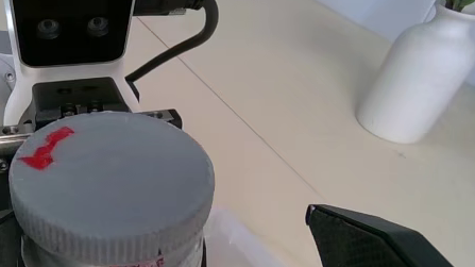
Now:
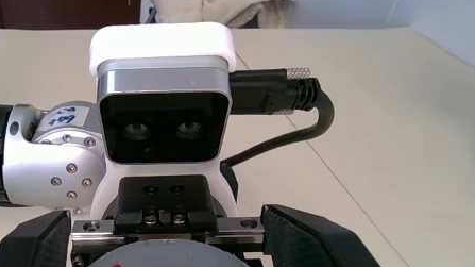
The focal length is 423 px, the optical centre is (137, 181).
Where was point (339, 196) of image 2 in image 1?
[237, 122]
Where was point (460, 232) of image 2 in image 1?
[339, 141]
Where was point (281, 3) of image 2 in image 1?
out of view
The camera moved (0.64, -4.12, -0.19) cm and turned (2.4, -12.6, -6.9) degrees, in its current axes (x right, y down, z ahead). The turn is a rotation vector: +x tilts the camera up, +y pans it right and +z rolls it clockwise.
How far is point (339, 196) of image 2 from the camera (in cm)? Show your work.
In image 1: (237, 122)
Lens distortion: small
Without the rotation = (237, 122) rotated by (-2.4, 12.6, 6.9) degrees = (348, 155)
Shift in y = 155 - 196 = -41 px
Pixels from centre = 155 - 181 = -26 px
Depth = (focal length × move down - pixels from centre × move ahead) / shift = (423 × (-4.12) - (-26) × (-0.19)) / (-41) = (-1742.76 - 4.94) / (-41) = -1747.7 / (-41) = 42.6 cm
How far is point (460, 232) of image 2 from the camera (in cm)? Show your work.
In image 1: (339, 141)
Lens distortion: too large to triangulate
Estimated depth ≈ 39.4 cm
